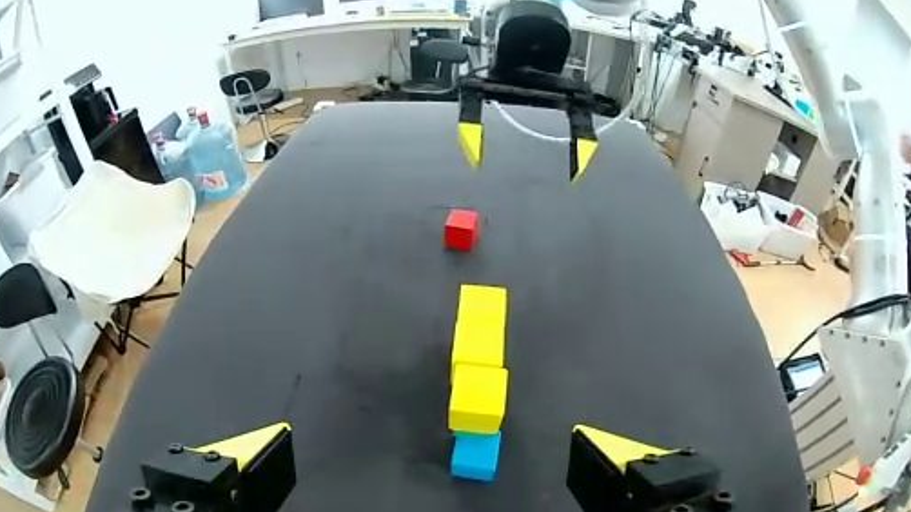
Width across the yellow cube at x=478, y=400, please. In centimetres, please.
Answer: The yellow cube at x=478, y=400: about 3.1 centimetres.
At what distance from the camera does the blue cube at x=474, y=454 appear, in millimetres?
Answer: It's about 238 millimetres away.
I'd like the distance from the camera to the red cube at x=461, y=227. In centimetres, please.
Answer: Approximately 39.5 centimetres.
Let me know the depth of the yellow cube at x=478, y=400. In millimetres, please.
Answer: The depth is 205 millimetres.
